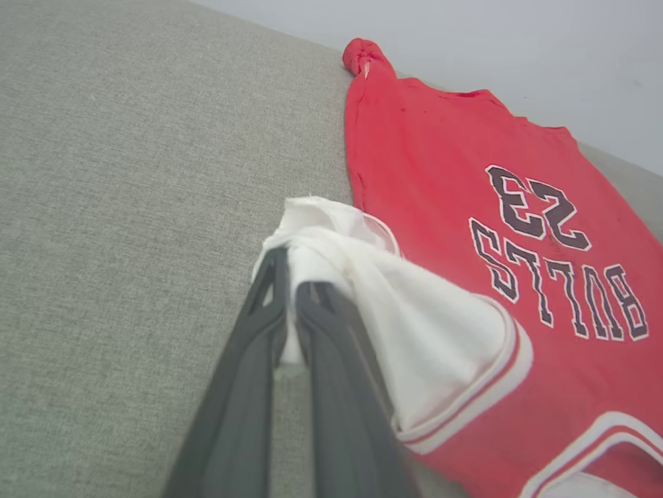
Distance, point 69,27 to point 604,203?
A: 54 centimetres
B: 29 centimetres
C: 100 centimetres
A
Is the distance from the camera to point 604,203 smaller than the distance from the camera to point 265,368?
A: Yes
B: No
B
Depth comparison between point 44,249 and point 69,27: which is farther?
A: point 69,27
B: point 44,249
A
Looking at this photo, is point 217,334 farther from the camera than point 142,39?
A: No
B: Yes
A
Depth of point 131,200 from the viewer?
A: 13 centimetres
B: 30 centimetres
C: 20 centimetres
C
Any idea how far point 131,200 is from point 265,368?
A: 27 centimetres
B: 17 centimetres
B
If I drew a straight line from point 142,39 to point 217,334, how long would it be?
A: 29 centimetres
B: 15 centimetres
C: 8 centimetres
A
